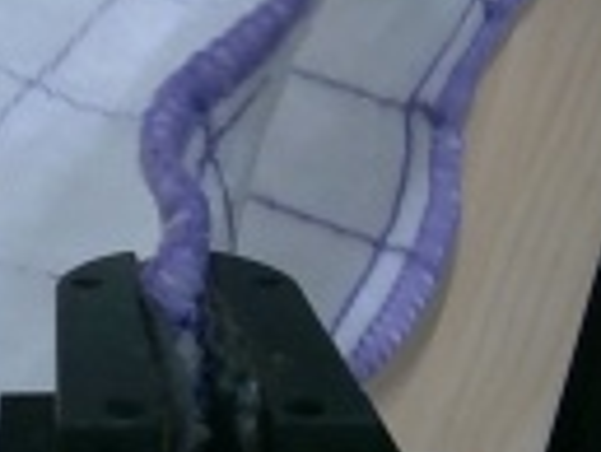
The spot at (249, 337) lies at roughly 3.6 in from the camera.
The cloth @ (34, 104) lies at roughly 8.0 in from the camera.
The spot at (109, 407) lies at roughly 3.1 in from the camera.
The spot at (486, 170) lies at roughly 8.9 in from the camera.
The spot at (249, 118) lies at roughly 8.1 in from the camera.
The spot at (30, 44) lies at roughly 8.4 in from the camera.
